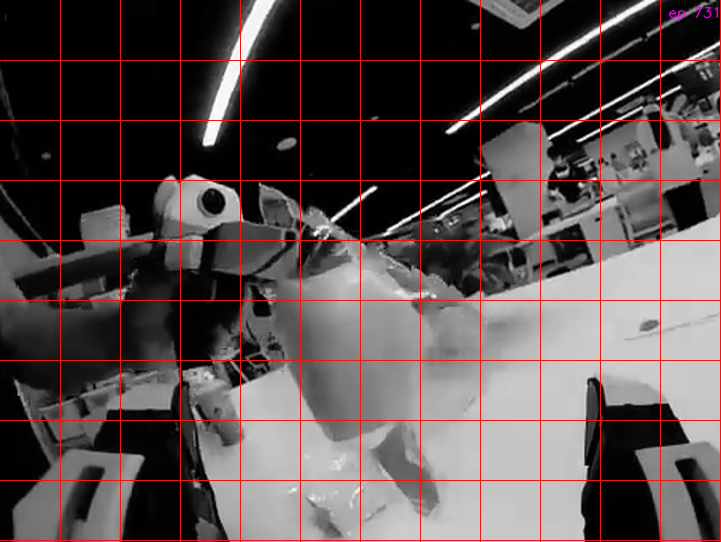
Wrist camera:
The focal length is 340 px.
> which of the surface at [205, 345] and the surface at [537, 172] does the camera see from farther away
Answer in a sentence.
Seen from the camera, of the surface at [205, 345] and the surface at [537, 172] the further one is the surface at [537, 172].
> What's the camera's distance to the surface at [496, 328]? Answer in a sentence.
The camera is separated from the surface at [496, 328] by 825 millimetres.
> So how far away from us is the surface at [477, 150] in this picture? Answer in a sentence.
The surface at [477, 150] appears at a camera distance of 5247 millimetres.
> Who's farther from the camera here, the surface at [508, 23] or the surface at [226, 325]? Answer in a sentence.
As for the surface at [508, 23] and the surface at [226, 325], the farther away is the surface at [508, 23].
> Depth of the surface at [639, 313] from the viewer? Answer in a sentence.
From the viewpoint of this photo, the surface at [639, 313] is 431 millimetres away.
